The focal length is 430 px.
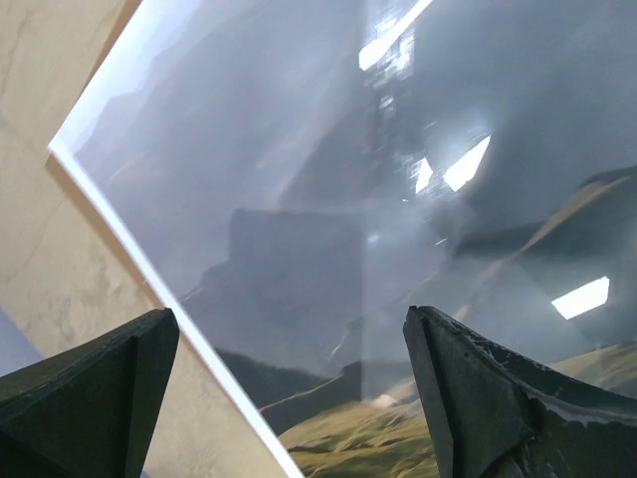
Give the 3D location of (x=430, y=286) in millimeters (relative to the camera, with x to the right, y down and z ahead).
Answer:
(46, 20, 176)

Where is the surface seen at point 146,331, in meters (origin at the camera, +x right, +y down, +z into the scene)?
(-0.048, 0.026, 0.119)

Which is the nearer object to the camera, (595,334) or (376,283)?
(595,334)

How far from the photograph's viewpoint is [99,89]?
0.714 ft

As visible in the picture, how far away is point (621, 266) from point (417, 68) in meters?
0.094

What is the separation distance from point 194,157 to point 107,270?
13.3 cm

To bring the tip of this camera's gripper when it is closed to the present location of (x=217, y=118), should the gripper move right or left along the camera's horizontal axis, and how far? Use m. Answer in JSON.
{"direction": "left", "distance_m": 0.036}

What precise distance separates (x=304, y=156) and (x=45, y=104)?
0.576ft

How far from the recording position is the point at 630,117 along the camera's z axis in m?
0.123

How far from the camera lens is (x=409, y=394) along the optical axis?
20.7cm

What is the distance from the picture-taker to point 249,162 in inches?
7.62

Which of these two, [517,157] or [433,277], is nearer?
[517,157]

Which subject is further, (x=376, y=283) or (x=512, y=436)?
(x=376, y=283)

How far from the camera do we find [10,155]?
289 millimetres

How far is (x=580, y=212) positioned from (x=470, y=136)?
0.142ft

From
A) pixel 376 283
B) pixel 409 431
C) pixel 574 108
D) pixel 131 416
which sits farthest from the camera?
pixel 409 431

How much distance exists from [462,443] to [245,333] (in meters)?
0.165

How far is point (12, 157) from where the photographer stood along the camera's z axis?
0.289 metres

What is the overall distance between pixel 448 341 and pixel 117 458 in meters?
0.086

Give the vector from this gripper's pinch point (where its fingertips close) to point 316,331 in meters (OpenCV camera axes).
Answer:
(0.007, 0.021, 0.070)

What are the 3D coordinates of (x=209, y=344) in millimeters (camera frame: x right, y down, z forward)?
(-68, 66, 267)

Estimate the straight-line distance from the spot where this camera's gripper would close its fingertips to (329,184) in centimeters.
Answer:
5.9

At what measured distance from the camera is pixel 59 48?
22.4 centimetres

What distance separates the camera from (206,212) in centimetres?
21.9

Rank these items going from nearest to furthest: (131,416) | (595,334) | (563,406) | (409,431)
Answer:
(563,406), (131,416), (595,334), (409,431)

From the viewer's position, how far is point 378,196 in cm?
17.1

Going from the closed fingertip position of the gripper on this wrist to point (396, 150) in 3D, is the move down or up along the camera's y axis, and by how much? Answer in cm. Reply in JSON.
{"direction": "up", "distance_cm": 5.9}
